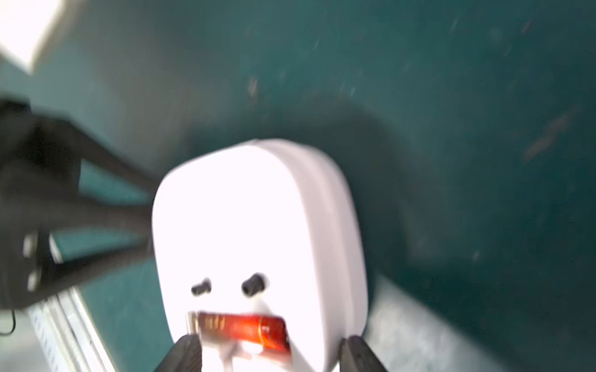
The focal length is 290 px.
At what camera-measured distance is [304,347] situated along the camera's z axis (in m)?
0.106

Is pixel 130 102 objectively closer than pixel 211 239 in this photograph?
No

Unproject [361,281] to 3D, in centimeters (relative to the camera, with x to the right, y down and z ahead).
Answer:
(2.5, 3.7, 12.2)

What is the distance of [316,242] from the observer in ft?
0.343

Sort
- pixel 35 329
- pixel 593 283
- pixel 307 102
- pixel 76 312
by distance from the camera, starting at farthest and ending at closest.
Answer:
1. pixel 35 329
2. pixel 76 312
3. pixel 307 102
4. pixel 593 283

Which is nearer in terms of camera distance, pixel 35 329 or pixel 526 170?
pixel 526 170

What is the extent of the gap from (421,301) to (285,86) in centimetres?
10.7

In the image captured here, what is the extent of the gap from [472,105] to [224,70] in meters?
0.120

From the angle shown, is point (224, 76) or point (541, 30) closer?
point (541, 30)

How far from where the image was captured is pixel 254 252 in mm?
112

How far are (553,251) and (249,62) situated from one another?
0.144m

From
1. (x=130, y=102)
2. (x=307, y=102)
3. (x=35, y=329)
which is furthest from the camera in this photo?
(x=35, y=329)

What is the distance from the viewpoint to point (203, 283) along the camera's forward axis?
0.124 meters

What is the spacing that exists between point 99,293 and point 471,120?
0.301m

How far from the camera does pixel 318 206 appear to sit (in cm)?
10.8

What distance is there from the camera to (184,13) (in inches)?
6.83

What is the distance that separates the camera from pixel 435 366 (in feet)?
0.397

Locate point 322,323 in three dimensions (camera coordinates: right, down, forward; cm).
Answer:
(0.8, 4.5, 10.2)

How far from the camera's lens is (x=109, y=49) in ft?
0.696

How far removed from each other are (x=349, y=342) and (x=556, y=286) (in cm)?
7.0

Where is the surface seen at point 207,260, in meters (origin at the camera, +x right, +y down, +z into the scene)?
(-0.041, 0.031, 0.123)

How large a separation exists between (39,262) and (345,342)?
12.8cm

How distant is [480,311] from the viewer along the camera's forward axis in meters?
0.114
